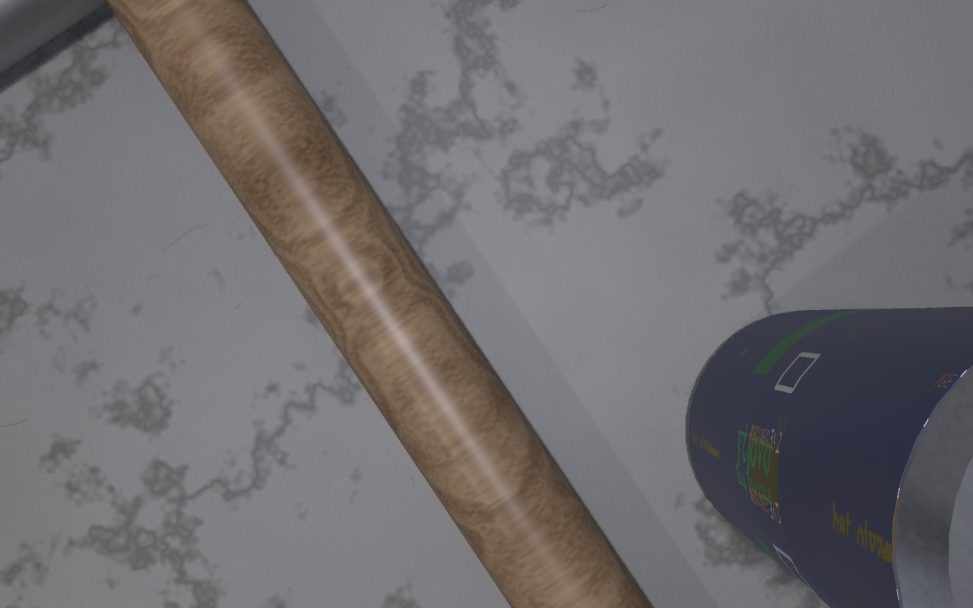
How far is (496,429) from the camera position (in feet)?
0.748

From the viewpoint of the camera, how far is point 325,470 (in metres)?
0.252

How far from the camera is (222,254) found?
0.252m

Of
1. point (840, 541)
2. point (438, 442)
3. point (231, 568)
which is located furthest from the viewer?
point (231, 568)

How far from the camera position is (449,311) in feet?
0.770

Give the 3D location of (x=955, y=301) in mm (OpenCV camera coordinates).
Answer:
(105, -1, 252)

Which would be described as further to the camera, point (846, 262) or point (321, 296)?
point (846, 262)

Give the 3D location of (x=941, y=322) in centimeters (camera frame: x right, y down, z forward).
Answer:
(6.0, 0.2, 14.8)

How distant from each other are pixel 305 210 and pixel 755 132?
0.336 feet

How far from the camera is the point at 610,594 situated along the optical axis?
228 millimetres

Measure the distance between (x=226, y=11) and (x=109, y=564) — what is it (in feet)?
0.407

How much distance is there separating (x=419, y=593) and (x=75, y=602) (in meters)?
0.077

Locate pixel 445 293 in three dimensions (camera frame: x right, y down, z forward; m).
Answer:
(-0.009, -0.002, 0.252)

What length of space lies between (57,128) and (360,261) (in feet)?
0.268

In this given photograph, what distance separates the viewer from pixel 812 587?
17.3cm

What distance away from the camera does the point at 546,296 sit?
0.827 ft

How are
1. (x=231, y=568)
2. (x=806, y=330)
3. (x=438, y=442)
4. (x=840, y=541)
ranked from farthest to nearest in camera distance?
1. (x=231, y=568)
2. (x=438, y=442)
3. (x=806, y=330)
4. (x=840, y=541)

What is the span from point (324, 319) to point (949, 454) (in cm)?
14.1

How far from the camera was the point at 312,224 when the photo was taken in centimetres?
22.7

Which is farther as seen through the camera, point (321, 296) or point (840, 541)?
point (321, 296)

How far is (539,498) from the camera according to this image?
228 mm

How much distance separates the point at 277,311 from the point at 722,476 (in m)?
0.104

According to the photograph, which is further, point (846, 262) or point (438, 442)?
point (846, 262)
